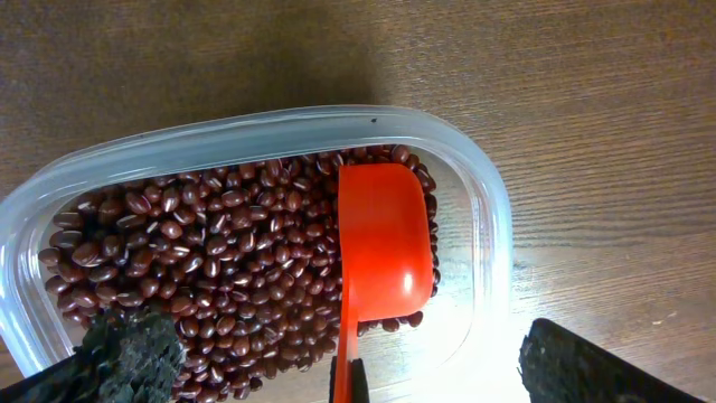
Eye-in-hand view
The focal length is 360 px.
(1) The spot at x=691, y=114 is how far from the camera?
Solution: 0.197 m
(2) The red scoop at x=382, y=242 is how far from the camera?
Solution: 0.123 m
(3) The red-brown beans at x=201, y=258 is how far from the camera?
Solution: 0.128 m
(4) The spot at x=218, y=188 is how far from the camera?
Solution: 0.126 m
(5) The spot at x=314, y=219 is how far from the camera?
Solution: 0.142 m
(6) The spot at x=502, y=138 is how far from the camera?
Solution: 0.188 m
